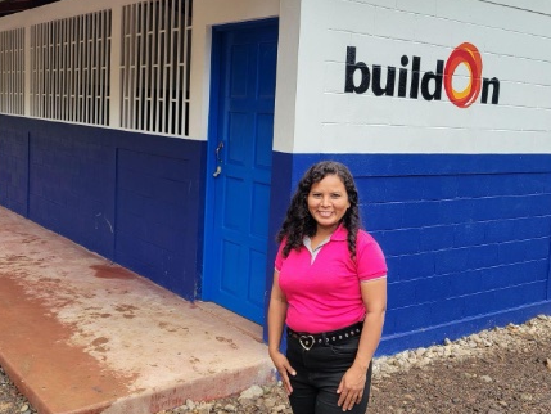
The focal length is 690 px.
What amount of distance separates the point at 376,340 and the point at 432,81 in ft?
9.38

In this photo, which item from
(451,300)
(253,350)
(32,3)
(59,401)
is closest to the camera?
(59,401)

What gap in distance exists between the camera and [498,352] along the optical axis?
5.21 metres

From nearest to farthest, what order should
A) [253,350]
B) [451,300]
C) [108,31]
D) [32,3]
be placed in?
[253,350]
[451,300]
[108,31]
[32,3]

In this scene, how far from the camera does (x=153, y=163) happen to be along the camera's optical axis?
593cm

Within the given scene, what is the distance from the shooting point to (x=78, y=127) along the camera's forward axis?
7312 millimetres

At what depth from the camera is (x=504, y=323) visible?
5.74 metres

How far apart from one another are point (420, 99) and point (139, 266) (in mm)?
2943

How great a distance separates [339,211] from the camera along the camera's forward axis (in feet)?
7.99

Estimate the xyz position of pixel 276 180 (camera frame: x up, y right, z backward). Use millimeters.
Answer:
(164, 8, -4267)

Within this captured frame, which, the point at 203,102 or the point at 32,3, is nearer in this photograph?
the point at 203,102

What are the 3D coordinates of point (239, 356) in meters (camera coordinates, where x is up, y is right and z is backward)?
(-0.93, -0.23, -4.35)

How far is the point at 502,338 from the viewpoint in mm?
5479

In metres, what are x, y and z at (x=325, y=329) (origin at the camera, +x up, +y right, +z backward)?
(-0.43, 0.18, -2.46)

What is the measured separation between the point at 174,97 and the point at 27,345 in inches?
89.8

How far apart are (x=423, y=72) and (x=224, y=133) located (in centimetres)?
154

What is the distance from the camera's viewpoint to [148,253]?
19.9 ft

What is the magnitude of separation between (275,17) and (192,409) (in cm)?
246

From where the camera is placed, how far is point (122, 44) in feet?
20.9

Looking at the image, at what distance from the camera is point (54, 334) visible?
460 cm

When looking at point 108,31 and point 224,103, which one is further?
point 108,31

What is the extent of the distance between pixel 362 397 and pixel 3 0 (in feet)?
24.6

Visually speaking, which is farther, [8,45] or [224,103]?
[8,45]
